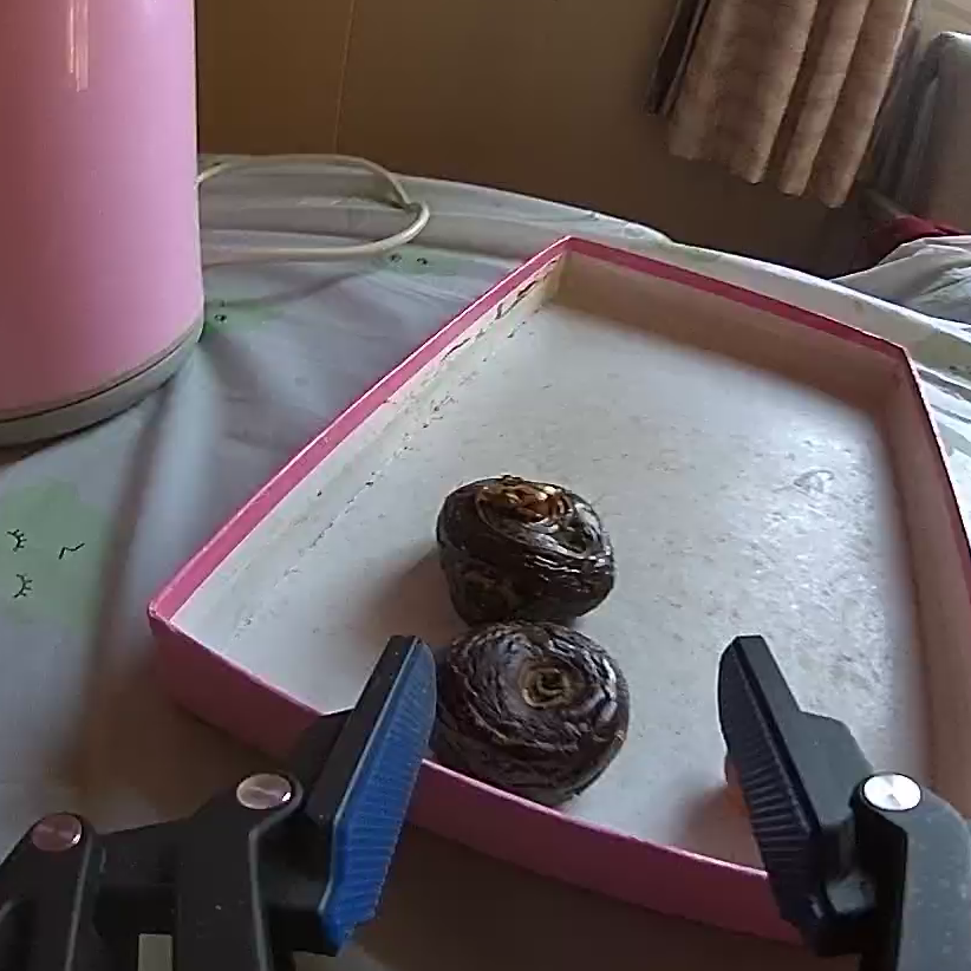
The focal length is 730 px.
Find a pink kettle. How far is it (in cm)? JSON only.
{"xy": [10, 186], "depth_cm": 15.7}
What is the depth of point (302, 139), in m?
1.310
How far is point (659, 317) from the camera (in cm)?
36.3
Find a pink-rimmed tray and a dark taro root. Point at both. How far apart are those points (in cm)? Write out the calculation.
Pink-rimmed tray: pixel (757, 457), depth ~ 27.9 cm
Dark taro root: pixel (521, 548), depth ~ 17.5 cm
Gap across the image ~ 8.7 cm
Depth gap = 27.9 - 17.5 = 10.4 cm
Total distance = sqrt(gap across the image**2 + depth gap**2) = sqrt(8.7**2 + 10.4**2) = 13.6 cm
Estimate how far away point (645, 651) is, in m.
0.186
